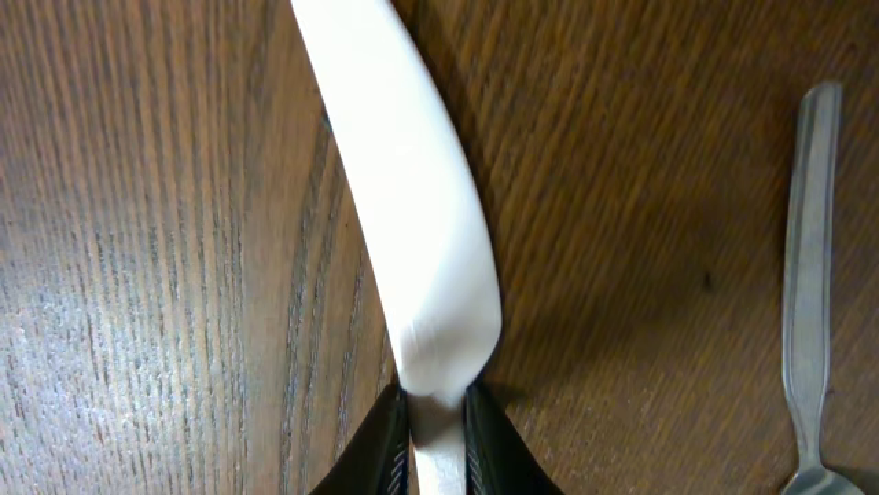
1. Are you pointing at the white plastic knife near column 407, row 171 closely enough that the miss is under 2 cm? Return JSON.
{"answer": false}
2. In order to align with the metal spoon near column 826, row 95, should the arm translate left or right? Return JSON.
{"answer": "right"}
